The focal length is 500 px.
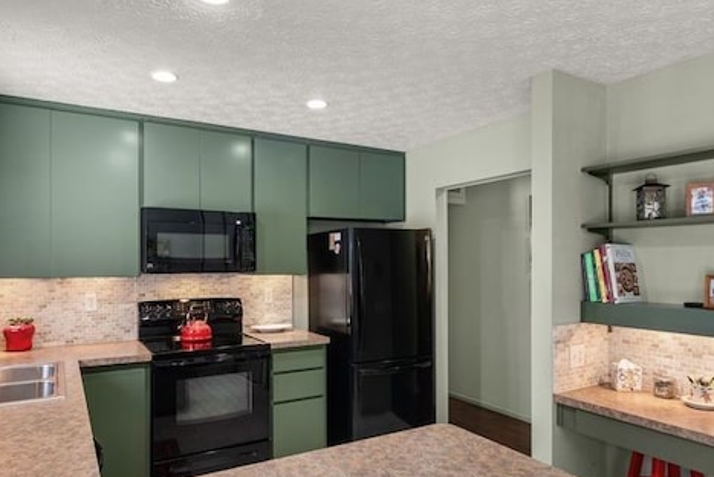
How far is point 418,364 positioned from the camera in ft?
11.8

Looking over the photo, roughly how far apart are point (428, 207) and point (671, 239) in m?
1.77

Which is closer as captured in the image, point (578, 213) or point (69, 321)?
point (578, 213)

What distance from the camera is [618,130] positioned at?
2726mm

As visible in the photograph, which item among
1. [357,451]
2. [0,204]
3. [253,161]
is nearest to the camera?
[357,451]

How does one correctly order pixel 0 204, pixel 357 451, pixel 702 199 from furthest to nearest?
1. pixel 0 204
2. pixel 702 199
3. pixel 357 451

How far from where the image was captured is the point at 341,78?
258 cm

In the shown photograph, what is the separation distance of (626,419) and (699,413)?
311 millimetres

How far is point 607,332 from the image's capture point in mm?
2739

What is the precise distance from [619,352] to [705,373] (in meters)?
0.40

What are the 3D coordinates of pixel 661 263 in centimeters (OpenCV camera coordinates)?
(152, 13, 255)

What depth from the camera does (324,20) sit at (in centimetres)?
197

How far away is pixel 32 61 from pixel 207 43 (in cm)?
88

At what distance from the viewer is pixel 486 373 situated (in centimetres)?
482

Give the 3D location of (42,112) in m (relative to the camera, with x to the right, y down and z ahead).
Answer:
(-1.83, -0.73, 2.87)

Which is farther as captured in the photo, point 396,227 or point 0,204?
point 396,227

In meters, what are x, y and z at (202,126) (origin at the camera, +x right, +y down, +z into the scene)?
(-1.04, -0.75, 3.35)

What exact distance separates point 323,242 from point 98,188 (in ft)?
5.01

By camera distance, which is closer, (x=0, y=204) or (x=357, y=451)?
(x=357, y=451)

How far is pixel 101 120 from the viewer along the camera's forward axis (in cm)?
304

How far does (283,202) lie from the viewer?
12.0 ft

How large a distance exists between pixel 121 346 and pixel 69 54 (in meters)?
1.74

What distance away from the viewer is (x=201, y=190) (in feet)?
10.9
